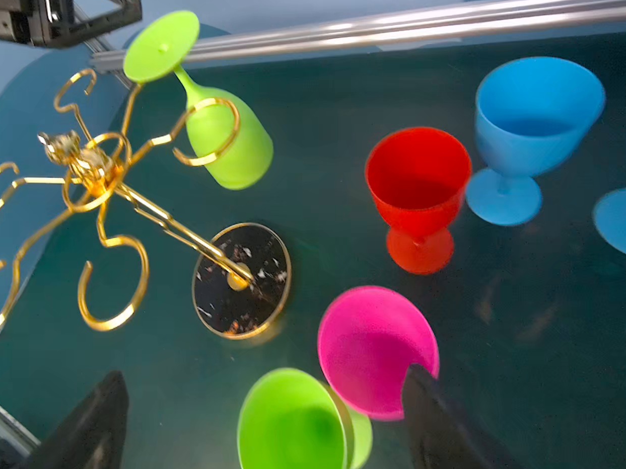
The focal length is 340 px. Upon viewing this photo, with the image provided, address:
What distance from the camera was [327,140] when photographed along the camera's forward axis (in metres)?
0.55

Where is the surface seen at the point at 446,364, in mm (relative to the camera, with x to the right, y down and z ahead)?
(137, 127, 408)

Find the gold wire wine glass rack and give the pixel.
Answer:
(90, 170)

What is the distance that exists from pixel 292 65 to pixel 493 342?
1.721ft

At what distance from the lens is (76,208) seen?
0.758 feet

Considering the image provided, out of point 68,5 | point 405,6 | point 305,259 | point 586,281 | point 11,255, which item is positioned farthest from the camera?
point 11,255

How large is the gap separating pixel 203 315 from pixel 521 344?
372 mm

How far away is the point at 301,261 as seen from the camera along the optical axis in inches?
19.33

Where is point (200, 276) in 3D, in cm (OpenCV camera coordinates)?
(-17.2, 5.8, 50.3)

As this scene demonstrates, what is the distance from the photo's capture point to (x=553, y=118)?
0.35 metres

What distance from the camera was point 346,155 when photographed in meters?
0.53

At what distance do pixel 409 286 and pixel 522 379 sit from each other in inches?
5.00

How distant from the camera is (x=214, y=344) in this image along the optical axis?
1.575 ft

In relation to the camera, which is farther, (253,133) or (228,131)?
(253,133)

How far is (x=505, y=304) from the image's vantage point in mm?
415

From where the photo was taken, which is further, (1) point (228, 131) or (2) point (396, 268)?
(2) point (396, 268)

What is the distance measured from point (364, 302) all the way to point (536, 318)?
0.697 ft

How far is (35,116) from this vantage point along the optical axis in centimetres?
63.3
